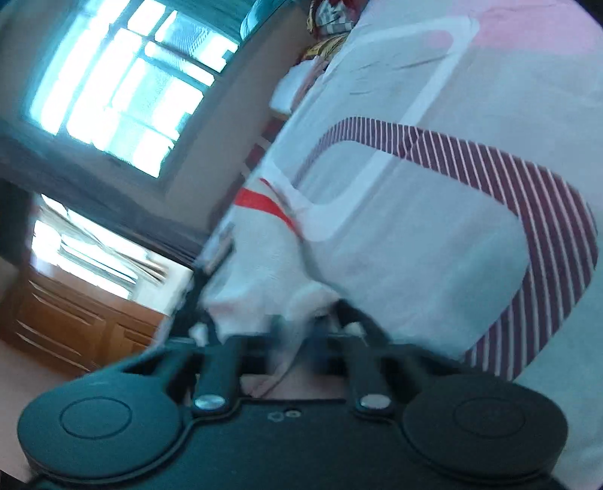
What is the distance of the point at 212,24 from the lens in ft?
6.619

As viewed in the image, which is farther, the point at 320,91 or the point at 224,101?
the point at 224,101

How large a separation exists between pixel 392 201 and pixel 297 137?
0.626 ft

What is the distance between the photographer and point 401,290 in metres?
0.116

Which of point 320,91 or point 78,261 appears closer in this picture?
point 320,91

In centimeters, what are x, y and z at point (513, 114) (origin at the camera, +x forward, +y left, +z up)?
(8.6, -9.9, 6.5)

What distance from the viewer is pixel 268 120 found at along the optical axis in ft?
5.222

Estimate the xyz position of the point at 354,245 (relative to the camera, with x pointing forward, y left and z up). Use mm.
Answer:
(149, -32, 6)

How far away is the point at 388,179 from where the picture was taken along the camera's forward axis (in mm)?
144

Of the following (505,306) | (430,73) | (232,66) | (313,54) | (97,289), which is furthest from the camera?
(97,289)

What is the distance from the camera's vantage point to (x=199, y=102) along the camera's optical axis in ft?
4.830

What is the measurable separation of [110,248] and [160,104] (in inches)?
87.09

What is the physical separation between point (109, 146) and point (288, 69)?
50.36 inches

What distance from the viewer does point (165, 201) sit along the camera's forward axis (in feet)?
5.409

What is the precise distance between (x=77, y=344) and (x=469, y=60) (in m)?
2.253

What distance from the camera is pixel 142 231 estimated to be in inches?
60.60

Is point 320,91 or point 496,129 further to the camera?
point 320,91

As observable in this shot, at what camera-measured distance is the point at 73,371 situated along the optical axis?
1.321 m

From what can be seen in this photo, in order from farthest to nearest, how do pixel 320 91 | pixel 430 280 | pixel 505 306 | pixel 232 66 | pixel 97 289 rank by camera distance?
1. pixel 97 289
2. pixel 232 66
3. pixel 320 91
4. pixel 430 280
5. pixel 505 306

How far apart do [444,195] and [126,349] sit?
2.199 m

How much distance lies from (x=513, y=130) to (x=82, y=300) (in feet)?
8.045

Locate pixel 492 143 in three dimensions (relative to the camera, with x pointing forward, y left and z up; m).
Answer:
(0.094, -0.088, 0.050)

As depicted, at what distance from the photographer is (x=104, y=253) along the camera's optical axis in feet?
9.883
